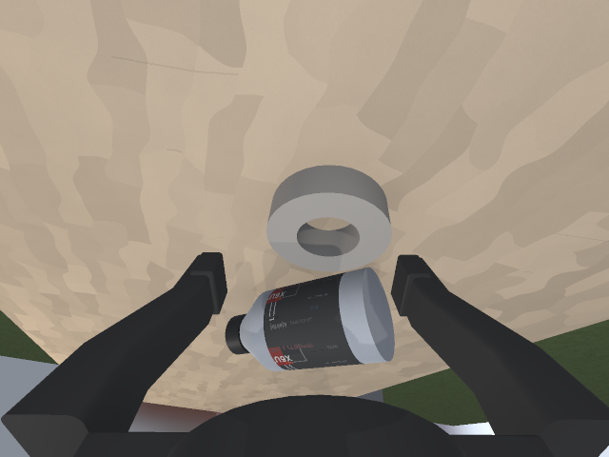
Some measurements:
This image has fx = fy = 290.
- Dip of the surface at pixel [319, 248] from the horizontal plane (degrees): 90
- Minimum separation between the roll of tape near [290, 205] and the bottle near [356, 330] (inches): 0.4
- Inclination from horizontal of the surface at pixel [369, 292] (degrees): 90
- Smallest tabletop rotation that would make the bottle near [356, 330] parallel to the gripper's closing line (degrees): 31
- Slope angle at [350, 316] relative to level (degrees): 65
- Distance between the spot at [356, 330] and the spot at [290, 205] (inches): 3.2
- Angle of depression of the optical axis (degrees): 40
